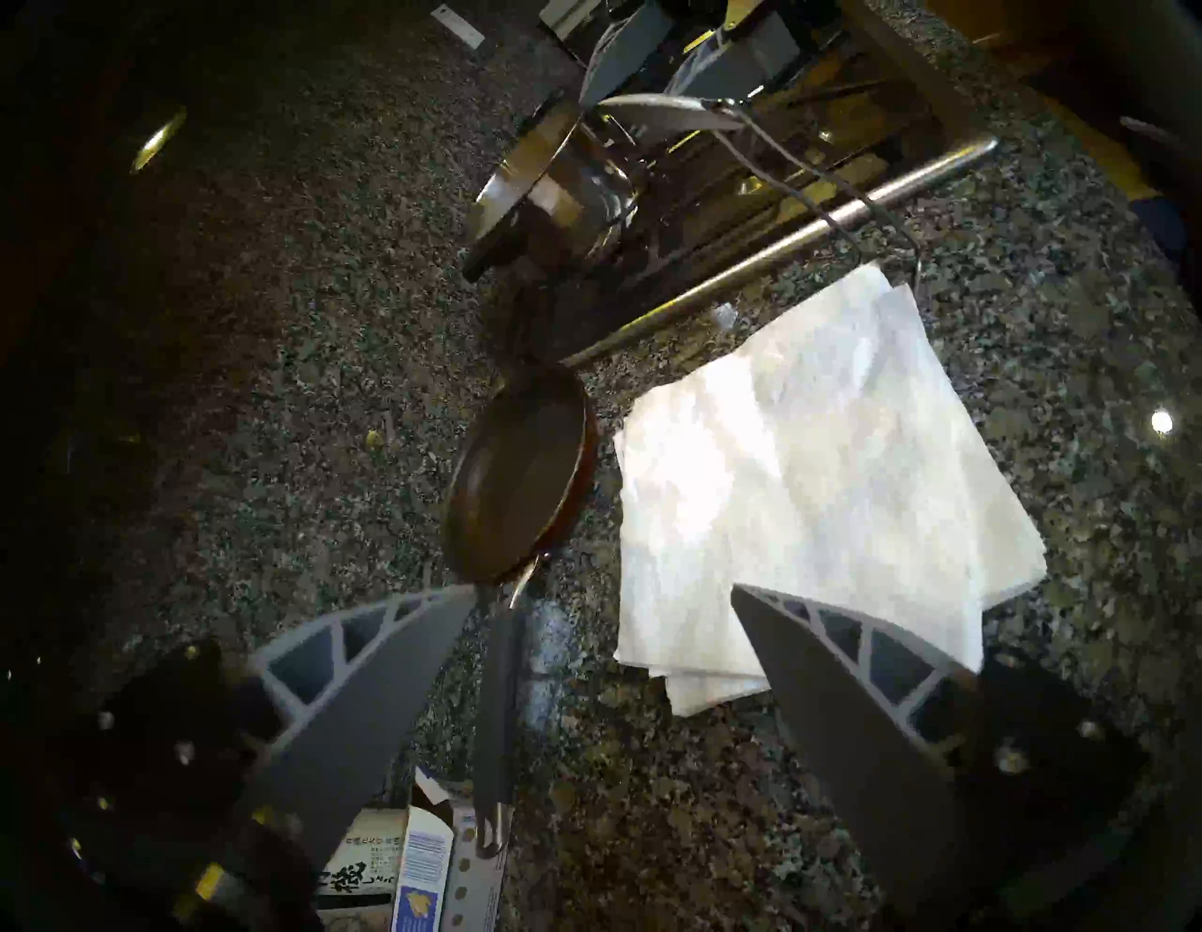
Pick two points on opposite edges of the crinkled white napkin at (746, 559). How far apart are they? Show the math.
Real span ≈ 18.6 cm
Endpoints: (619, 628), (980, 435)
Span in the image = √((980 − 619)² + (628 − 435)²) = 409 px
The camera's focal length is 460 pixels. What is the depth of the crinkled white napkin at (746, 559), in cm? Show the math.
Distance from the camera = focal length × real span ÷ span in the image = 460 × 18.6 ÷ 409 = 20.9 cm
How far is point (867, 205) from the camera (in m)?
0.28
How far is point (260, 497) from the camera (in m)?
0.38
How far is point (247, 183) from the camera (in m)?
0.41
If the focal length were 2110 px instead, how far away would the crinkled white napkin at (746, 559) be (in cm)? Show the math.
Distance from the camera = focal length × real span ÷ span in the image = 2110 × 18.6 ÷ 409 = 96.0 cm
